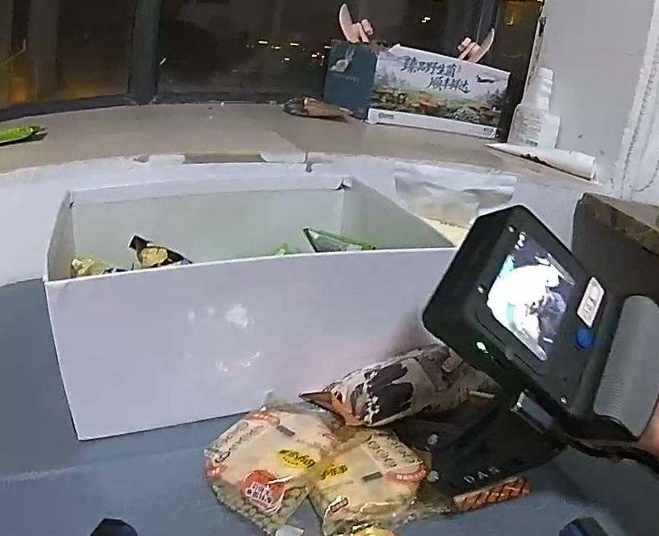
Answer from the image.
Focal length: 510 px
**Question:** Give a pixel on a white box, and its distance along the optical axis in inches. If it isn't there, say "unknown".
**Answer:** (x=198, y=342), 12 inches

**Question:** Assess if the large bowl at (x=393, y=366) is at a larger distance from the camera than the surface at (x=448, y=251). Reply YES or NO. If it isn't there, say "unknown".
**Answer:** unknown

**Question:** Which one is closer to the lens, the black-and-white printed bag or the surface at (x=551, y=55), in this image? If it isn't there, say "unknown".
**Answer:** black-and-white printed bag

